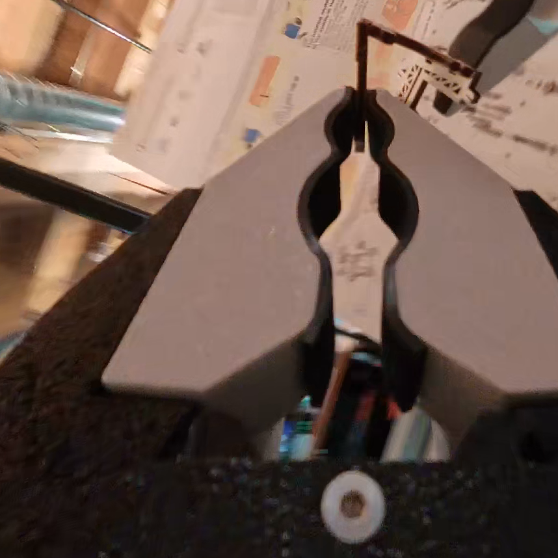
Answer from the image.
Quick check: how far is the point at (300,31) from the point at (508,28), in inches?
17.2

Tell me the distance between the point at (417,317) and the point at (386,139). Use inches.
1.9

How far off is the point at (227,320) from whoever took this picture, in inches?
3.1

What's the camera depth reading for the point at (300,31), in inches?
20.5

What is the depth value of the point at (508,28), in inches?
5.2

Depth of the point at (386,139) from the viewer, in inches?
4.3

